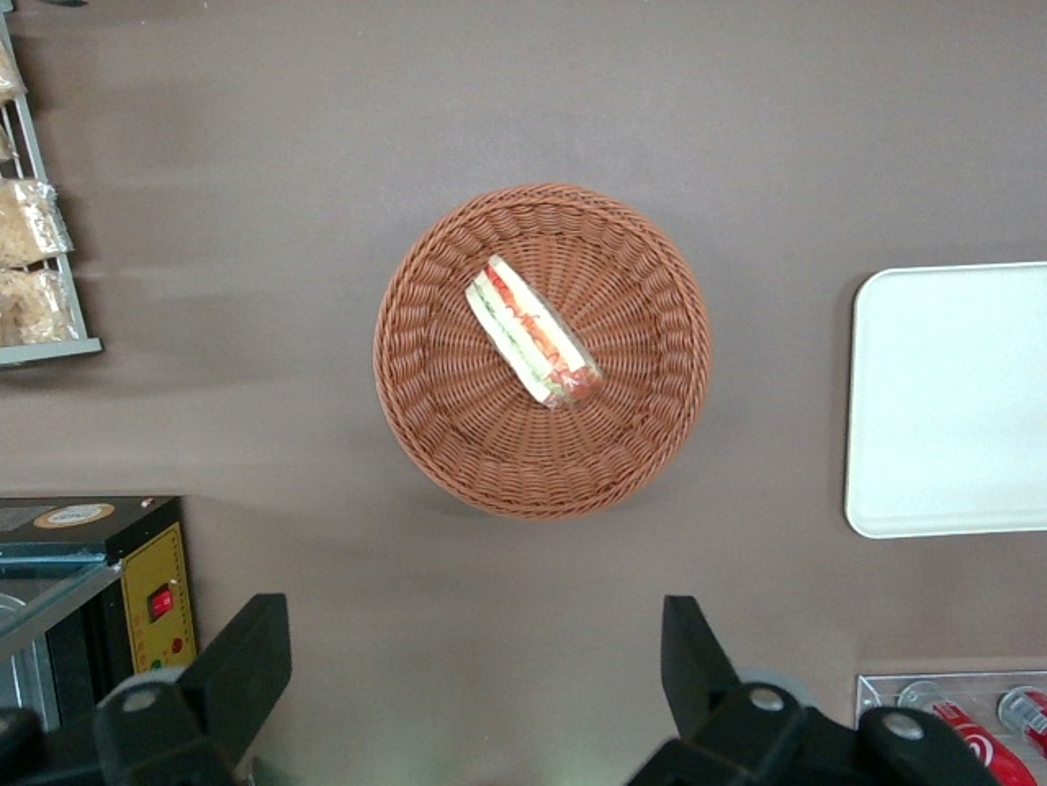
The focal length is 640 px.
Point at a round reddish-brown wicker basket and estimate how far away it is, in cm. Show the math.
Location: (431, 420)
Endpoints: (423, 471), (662, 233)
Apparent size = sqrt((662 - 423)^2 + (471 - 233)^2) = 337 px
True size: about 29.3 cm
Distance from the camera = focal length * true size / apparent size = 640 * 29.3 / 337 = 55.6 cm
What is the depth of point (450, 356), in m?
0.597
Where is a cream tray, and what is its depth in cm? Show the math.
Location: (949, 398)
Endpoints: (945, 267), (945, 534)
Apparent size = 534 - 267 = 267 px
True size: about 26.4 cm
Distance from the camera = focal length * true size / apparent size = 640 * 26.4 / 267 = 63.3 cm
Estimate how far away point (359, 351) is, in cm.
60.6
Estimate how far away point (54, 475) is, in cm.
62.8
